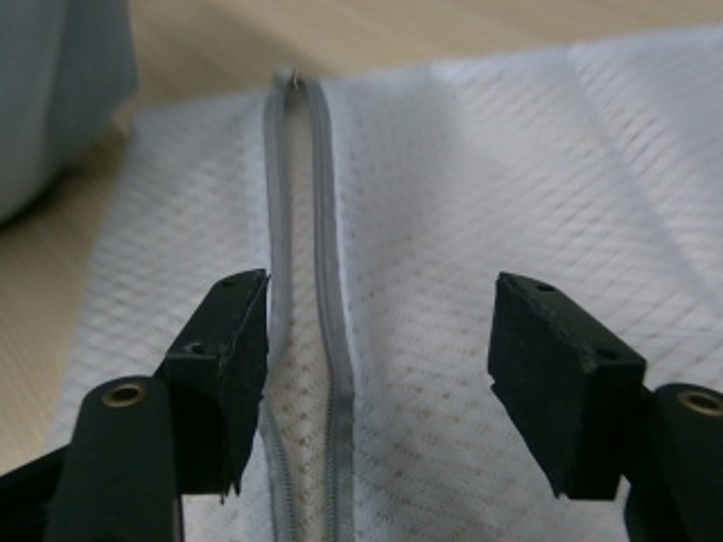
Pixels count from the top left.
**Question:** Point to the grey zipper. Not visible? Then just say "N/A".
**Answer:** (328, 226)

**Question:** What's the depth to the point at (308, 267)? (in centimeters)
**Answer:** 15.7 centimeters

